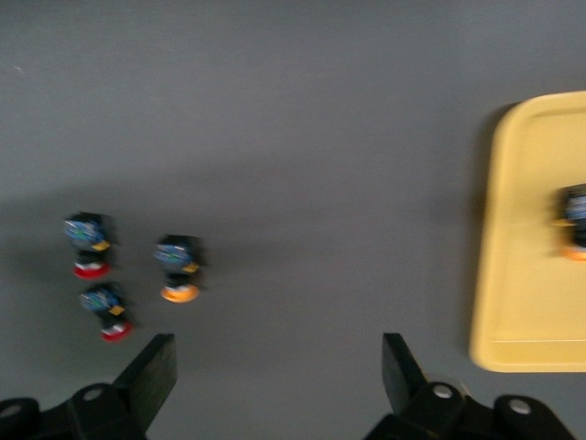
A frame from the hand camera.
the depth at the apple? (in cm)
There isn't an apple in this view.
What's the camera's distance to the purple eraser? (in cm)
I can't find the purple eraser in this picture.
